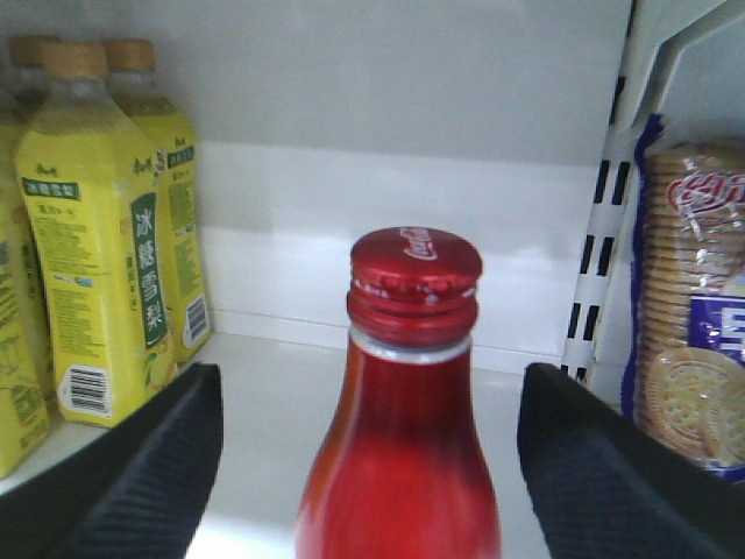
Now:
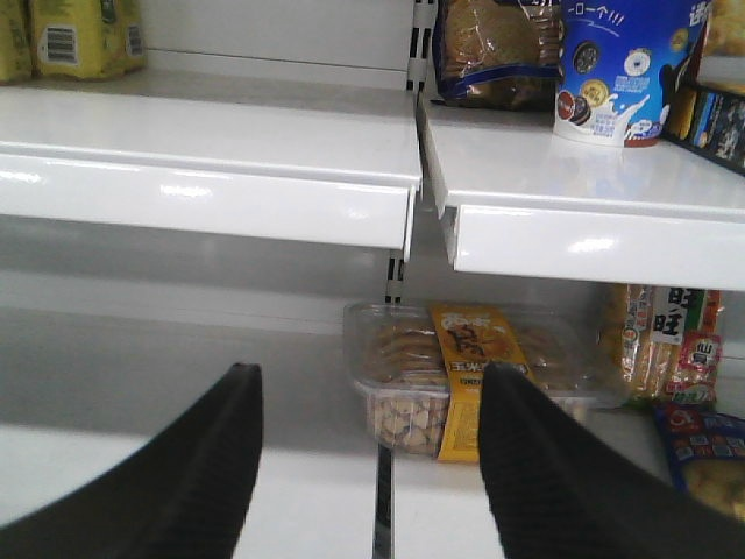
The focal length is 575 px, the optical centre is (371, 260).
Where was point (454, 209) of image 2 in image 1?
out of view
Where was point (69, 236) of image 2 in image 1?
hidden
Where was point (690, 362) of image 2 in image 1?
out of view
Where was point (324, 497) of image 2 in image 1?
out of view
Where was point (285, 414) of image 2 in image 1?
out of view
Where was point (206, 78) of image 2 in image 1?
[285, 374]
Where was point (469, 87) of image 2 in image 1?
hidden
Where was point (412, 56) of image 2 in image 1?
[570, 334]
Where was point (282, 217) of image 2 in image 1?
out of view
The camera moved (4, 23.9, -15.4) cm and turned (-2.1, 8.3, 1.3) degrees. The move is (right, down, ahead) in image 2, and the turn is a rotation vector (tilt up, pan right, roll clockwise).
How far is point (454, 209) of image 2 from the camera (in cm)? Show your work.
Match in image 1: out of view, so can't triangulate
Estimated depth ≈ 25.3 cm
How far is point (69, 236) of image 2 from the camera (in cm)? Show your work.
Match in image 1: hidden, so can't triangulate
Estimated depth ≈ 68.1 cm
